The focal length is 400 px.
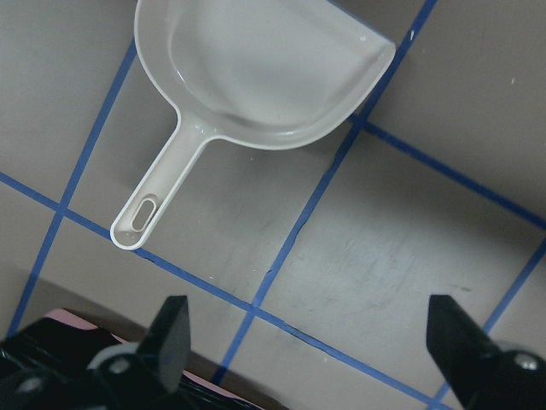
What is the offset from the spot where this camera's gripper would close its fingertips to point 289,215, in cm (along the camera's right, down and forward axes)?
(-0.1, -2.6, 26.8)

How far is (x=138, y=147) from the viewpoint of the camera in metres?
0.422

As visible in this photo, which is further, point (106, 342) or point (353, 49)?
point (106, 342)

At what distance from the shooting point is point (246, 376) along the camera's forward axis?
18.25 inches

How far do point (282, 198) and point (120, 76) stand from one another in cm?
20.9

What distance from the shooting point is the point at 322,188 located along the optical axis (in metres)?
0.420

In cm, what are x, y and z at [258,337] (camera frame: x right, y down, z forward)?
(-2.5, 15.2, 45.4)

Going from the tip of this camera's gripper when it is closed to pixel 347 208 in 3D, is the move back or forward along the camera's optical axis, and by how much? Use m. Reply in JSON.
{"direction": "forward", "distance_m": 0.263}

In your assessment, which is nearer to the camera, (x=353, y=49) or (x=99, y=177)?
(x=353, y=49)

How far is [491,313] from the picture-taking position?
436 millimetres

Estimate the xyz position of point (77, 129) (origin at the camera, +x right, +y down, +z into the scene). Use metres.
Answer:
(-0.215, -0.079, 0.421)

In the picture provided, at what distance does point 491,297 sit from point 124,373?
0.436 m

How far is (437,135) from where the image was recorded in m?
0.405

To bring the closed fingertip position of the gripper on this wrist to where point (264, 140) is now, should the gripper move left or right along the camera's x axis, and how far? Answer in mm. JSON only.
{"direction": "left", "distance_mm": 27}

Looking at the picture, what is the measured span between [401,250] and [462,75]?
0.614 ft

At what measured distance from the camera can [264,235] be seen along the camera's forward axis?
17.01 inches

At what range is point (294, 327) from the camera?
45.0 centimetres

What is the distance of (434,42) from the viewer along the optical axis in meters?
0.389

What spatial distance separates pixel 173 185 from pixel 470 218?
30.3cm

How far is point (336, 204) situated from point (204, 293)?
17.7 cm

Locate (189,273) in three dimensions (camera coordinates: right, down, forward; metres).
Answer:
(-0.100, 0.077, 0.444)

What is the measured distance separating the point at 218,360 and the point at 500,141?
38.6cm

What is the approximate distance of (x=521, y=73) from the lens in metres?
0.390

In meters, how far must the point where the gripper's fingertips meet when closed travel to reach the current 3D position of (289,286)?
0.287
